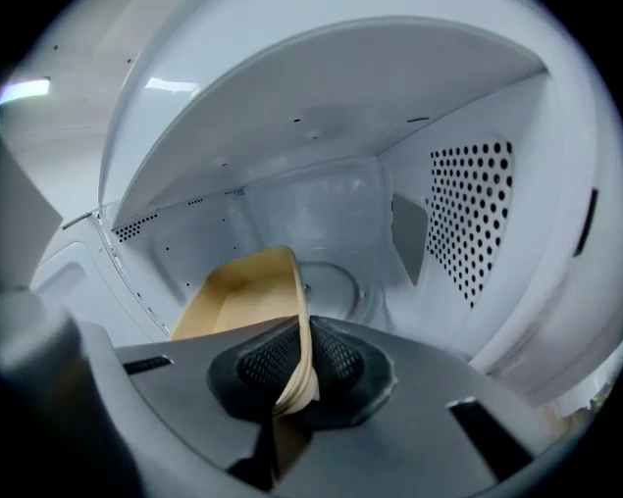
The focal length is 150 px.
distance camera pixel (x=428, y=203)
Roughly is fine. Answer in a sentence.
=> As far as I can tell, pixel (x=428, y=203) is 9cm from the camera.
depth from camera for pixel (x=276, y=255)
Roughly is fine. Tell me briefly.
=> The image puts pixel (x=276, y=255) at a depth of 17cm.
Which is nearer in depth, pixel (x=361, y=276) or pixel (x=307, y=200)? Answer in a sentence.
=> Between pixel (x=361, y=276) and pixel (x=307, y=200), the one more in the foreground is pixel (x=361, y=276).
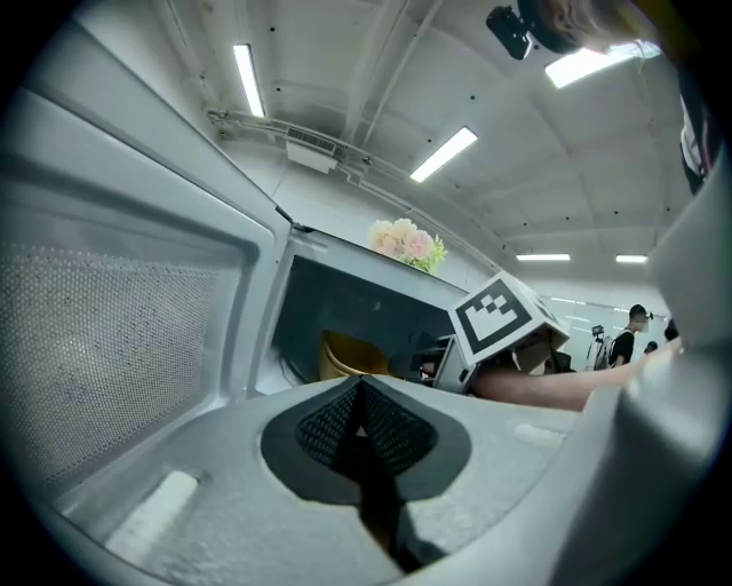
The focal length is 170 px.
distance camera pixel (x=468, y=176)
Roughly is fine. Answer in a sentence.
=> As far as I can tell, pixel (x=468, y=176) is 270cm from the camera.
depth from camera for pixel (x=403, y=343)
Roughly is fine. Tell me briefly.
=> The image puts pixel (x=403, y=343) at a depth of 47cm.
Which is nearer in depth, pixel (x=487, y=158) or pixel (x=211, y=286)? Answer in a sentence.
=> Between pixel (x=487, y=158) and pixel (x=211, y=286), the one more in the foreground is pixel (x=211, y=286).
